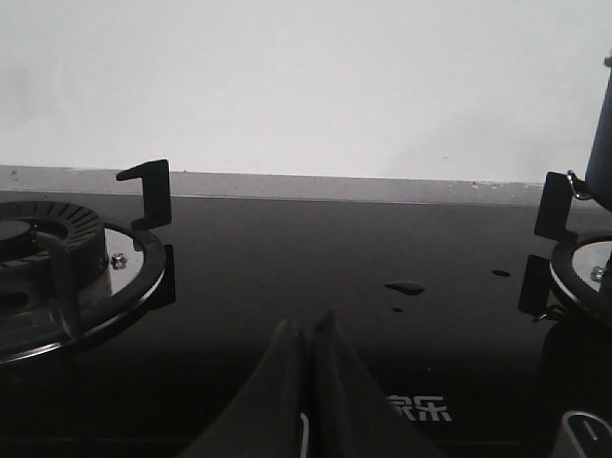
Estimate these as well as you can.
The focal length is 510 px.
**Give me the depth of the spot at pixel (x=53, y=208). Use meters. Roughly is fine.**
approx. 0.34 meters

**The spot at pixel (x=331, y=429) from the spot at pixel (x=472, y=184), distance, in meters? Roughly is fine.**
approx. 0.52 meters

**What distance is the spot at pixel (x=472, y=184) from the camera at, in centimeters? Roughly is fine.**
approx. 56 centimeters

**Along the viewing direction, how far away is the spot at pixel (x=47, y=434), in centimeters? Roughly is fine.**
approx. 21 centimeters

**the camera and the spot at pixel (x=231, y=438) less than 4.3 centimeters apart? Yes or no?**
no

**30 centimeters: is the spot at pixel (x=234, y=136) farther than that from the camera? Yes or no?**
yes

